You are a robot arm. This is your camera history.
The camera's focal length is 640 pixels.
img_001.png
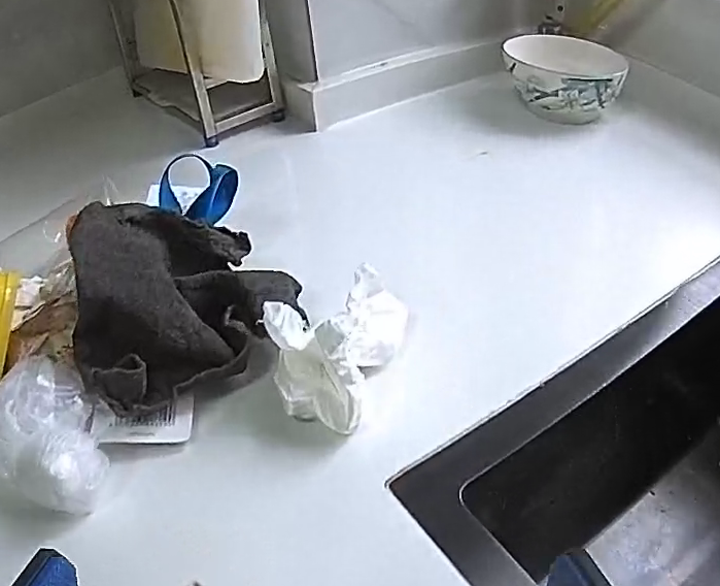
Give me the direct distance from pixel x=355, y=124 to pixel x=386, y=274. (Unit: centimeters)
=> 22.5 cm
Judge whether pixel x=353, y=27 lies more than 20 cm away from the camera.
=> Yes
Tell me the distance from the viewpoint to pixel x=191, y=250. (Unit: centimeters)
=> Looks like 35.6 cm.
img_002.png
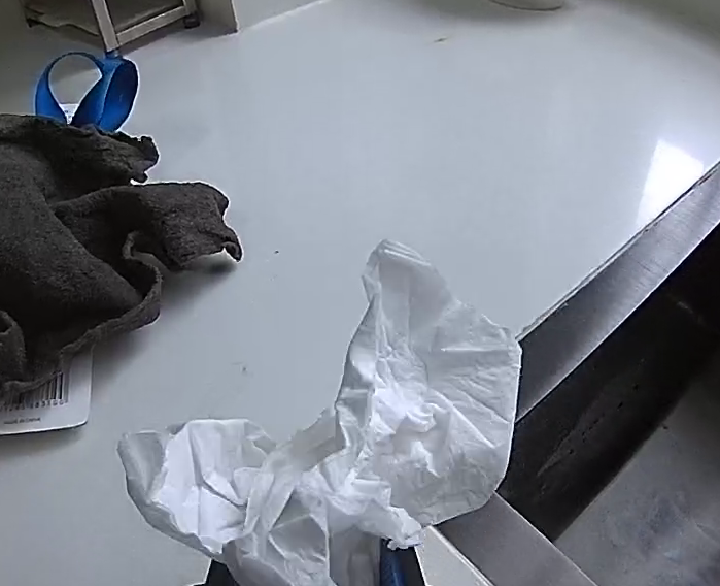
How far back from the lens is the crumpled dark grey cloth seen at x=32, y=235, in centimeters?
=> 19.7 cm or so.
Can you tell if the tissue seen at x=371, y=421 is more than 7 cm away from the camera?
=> Yes
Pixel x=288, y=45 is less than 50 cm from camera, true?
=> Yes
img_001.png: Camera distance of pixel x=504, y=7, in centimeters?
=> It's 62.6 cm away.
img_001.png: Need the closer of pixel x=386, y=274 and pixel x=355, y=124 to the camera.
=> It's pixel x=386, y=274.
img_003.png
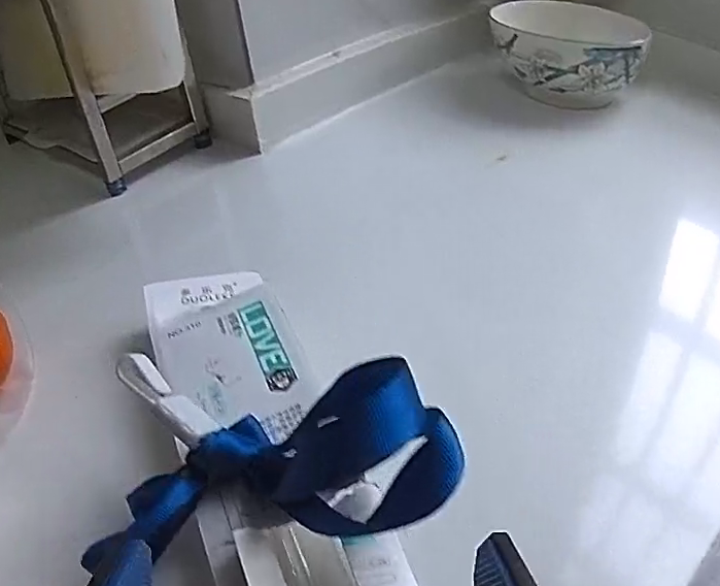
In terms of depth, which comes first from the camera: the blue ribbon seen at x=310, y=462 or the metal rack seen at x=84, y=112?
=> The nearer one is the blue ribbon.
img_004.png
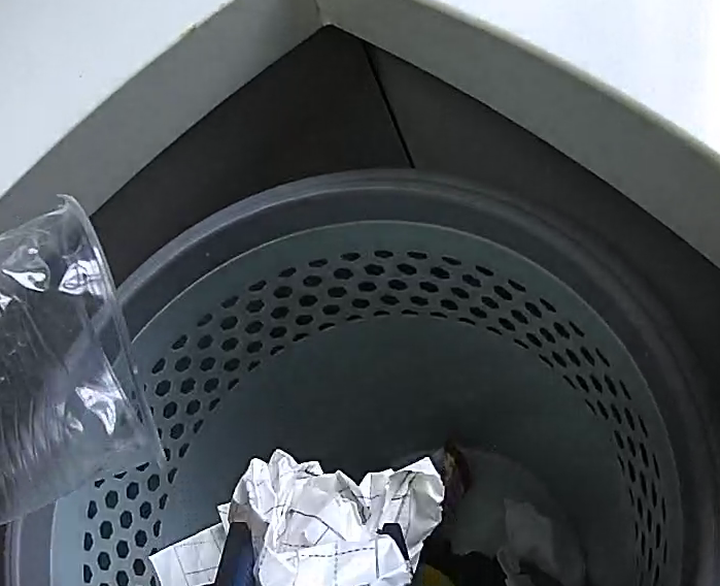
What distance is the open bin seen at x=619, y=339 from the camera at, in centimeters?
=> Roughly 19.5 cm from the viewpoint.
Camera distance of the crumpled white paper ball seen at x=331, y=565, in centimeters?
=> I'd estimate 9.8 cm.
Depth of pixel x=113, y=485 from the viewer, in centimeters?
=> It's about 26.5 cm away.
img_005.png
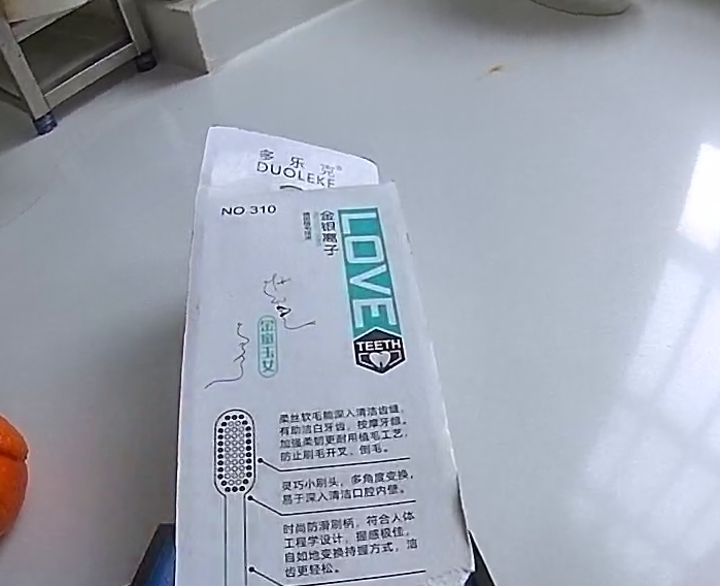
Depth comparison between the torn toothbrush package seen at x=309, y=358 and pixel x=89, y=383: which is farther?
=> Probably pixel x=89, y=383.
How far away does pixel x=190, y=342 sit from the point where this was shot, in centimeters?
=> About 13.1 cm.
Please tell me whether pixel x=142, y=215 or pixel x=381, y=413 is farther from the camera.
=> That would be pixel x=142, y=215.
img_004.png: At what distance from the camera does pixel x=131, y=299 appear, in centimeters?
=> Depth: 25.0 cm.
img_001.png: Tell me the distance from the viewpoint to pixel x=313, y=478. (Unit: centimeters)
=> Around 28.4 cm.
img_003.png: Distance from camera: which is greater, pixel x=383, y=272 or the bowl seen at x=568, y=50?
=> Probably the bowl seen at x=568, y=50.
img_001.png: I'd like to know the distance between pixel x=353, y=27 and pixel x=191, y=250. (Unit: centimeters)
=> Close to 29.6 cm.
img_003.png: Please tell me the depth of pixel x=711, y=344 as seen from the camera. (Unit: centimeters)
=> Close to 24.3 cm.
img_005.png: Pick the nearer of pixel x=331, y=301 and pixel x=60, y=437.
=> Going with pixel x=331, y=301.
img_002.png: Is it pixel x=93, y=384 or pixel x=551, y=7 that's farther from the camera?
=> My answer is pixel x=551, y=7.
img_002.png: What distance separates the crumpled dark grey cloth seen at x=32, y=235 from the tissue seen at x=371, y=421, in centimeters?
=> It comes to 15.0 cm.
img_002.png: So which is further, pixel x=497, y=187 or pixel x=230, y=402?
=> That would be pixel x=497, y=187.
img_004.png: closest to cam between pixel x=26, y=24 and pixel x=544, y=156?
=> Pretty sure it's pixel x=544, y=156.
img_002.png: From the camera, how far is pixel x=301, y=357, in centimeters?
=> The depth is 22.6 cm.
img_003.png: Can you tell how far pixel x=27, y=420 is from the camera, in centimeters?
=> I'd say 23.9 cm.
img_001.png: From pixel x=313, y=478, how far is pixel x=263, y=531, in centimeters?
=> That's roughly 3.5 cm.
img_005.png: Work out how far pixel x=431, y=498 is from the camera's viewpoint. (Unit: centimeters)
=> Roughly 10.7 cm.
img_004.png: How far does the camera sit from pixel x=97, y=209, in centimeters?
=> It's about 23.7 cm away.
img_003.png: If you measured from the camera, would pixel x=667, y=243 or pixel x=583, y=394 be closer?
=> Pixel x=583, y=394, by the look of it.
